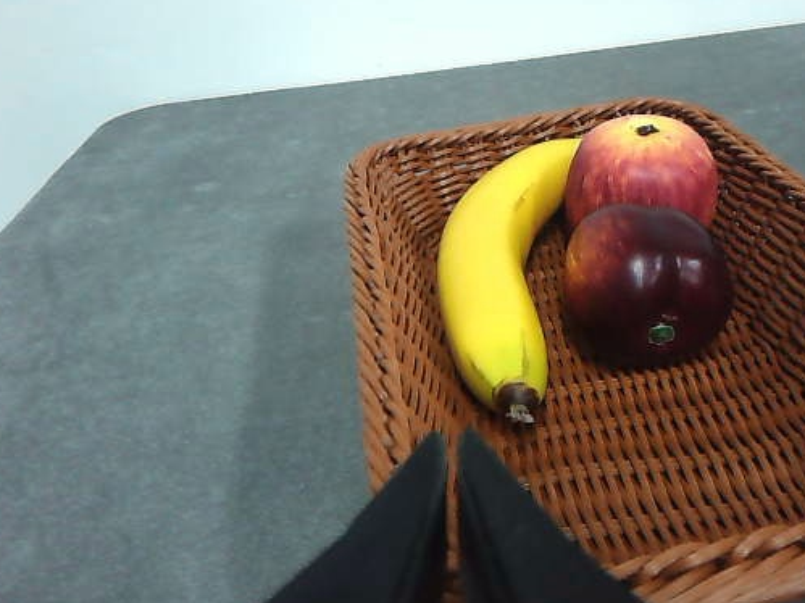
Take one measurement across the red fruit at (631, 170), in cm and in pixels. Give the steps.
Actual size ≈ 6.4 cm
Edges: (570, 170), (717, 170)
Size in the image = 717 - 570 = 147 px
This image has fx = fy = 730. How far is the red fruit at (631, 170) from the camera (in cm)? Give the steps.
Depth = focal length · actual size / size in the image = 730 · 6.4 / 147 = 31.8 cm
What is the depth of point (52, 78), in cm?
66.6
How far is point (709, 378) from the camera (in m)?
0.294
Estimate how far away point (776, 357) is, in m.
0.299
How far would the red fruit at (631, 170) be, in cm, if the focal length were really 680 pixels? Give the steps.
Depth = focal length · actual size / size in the image = 680 · 6.4 / 147 = 29.6 cm
